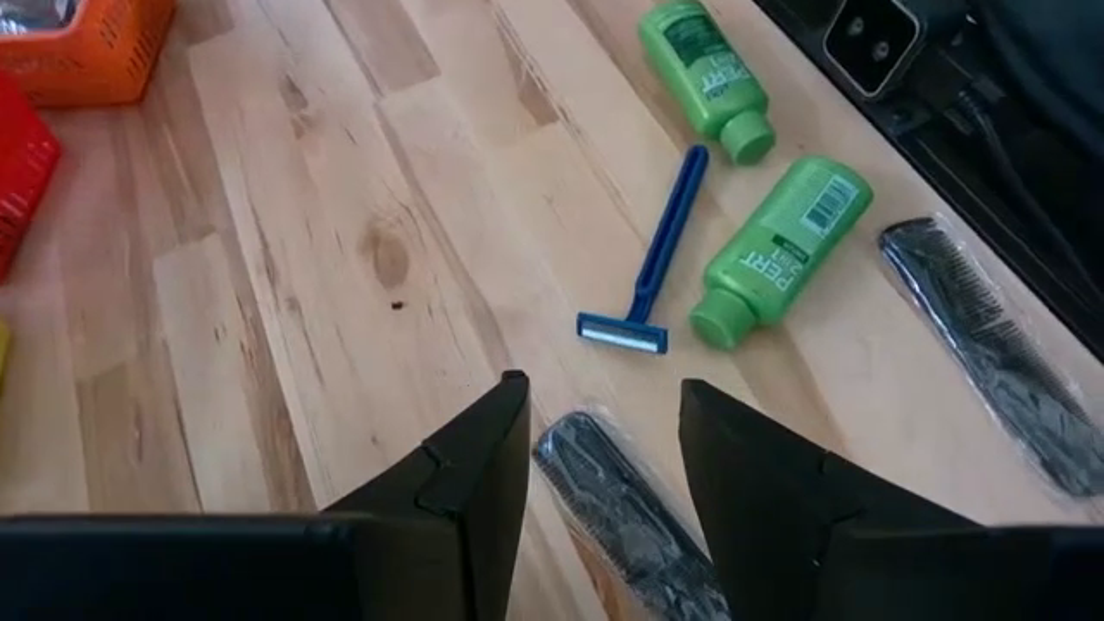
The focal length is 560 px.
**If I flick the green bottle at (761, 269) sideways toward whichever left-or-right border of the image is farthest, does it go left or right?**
Left

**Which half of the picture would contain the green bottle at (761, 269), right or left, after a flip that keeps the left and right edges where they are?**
Right

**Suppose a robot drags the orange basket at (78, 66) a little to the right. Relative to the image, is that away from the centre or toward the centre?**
Toward the centre

